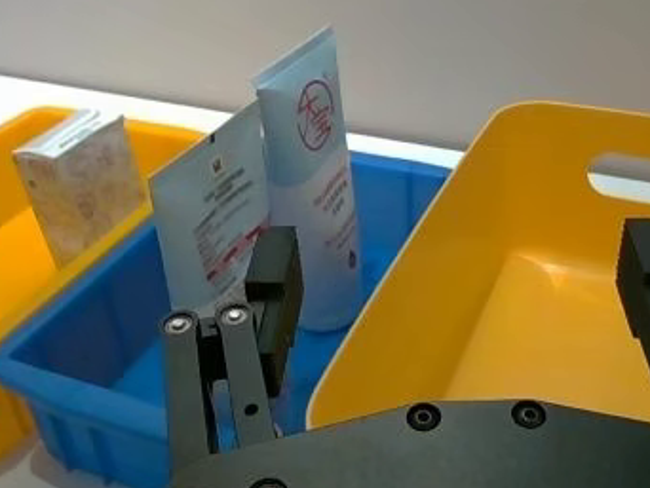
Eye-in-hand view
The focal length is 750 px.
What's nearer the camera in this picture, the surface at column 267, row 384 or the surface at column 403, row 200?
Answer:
surface at column 267, row 384
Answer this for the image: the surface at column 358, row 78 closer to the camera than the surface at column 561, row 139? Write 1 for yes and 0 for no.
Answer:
0
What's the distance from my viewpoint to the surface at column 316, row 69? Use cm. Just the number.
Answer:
39.2
